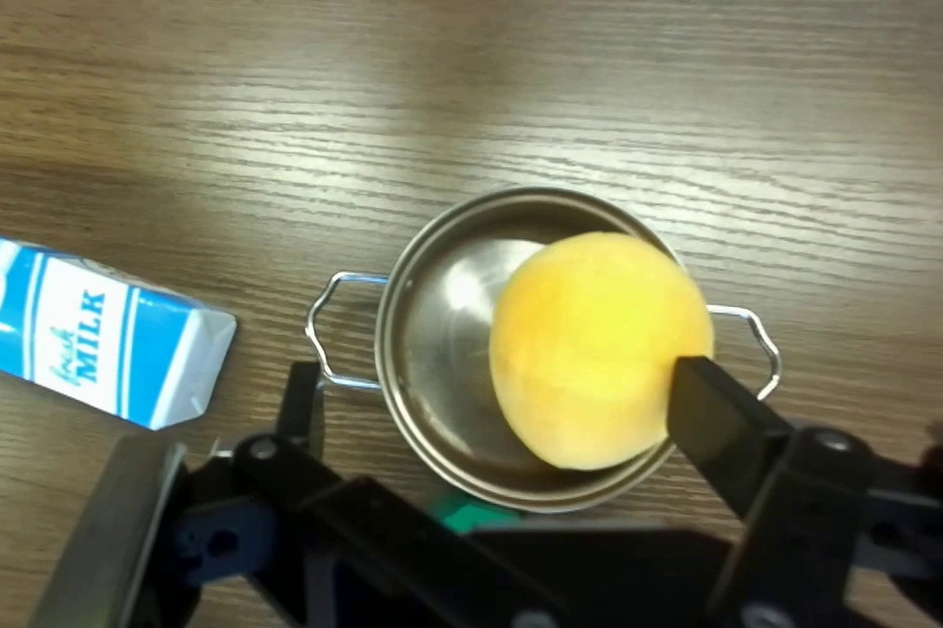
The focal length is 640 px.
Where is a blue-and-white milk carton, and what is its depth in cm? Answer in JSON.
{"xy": [29, 308], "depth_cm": 19.6}
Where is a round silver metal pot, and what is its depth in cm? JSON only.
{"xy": [467, 443], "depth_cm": 20.7}
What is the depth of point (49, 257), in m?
0.198
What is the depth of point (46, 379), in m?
0.194
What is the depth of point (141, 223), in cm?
24.1
